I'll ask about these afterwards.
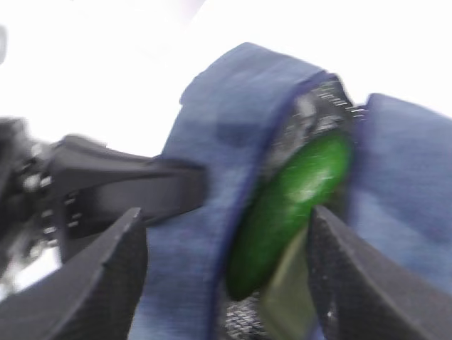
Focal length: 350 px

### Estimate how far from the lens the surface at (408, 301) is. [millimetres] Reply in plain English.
The image puts the surface at (408, 301) at a depth of 68 mm.

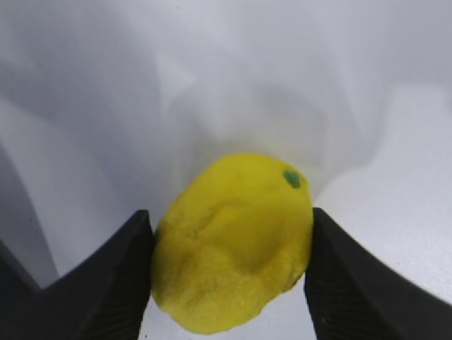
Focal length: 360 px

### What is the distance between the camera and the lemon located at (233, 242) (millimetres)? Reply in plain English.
The camera depth at the lemon located at (233, 242) is 102 mm.

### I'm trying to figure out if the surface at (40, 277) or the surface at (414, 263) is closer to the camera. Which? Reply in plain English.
Weighing the surface at (40, 277) against the surface at (414, 263) for camera distance, the nearer is the surface at (414, 263).

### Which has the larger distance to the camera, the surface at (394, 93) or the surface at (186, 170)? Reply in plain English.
For the surface at (394, 93) versus the surface at (186, 170), the deeper object is the surface at (186, 170).

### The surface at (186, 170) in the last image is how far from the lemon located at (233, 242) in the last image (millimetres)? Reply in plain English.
From the lemon located at (233, 242) in the last image to the surface at (186, 170) in the last image it is 49 mm.

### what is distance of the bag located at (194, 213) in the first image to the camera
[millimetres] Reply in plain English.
The bag located at (194, 213) in the first image lies at roughly 170 mm from the camera.

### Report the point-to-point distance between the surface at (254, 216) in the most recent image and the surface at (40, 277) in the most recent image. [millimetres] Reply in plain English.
Going straight from the surface at (254, 216) in the most recent image to the surface at (40, 277) in the most recent image covers 149 mm.

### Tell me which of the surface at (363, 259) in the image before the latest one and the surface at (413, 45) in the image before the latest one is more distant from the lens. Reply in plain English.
Of the surface at (363, 259) in the image before the latest one and the surface at (413, 45) in the image before the latest one, the one with the larger depth is the surface at (413, 45) in the image before the latest one.

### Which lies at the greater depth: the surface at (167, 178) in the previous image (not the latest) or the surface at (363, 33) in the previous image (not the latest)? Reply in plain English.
Ranking the surface at (167, 178) in the previous image (not the latest) and the surface at (363, 33) in the previous image (not the latest) by depth, the farther comes out as the surface at (363, 33) in the previous image (not the latest).

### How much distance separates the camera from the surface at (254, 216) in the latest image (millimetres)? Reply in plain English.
The distance from the camera to the surface at (254, 216) in the latest image comes out to 104 mm.

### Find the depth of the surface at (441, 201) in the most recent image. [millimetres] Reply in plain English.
The distance from the camera to the surface at (441, 201) in the most recent image comes out to 117 mm.

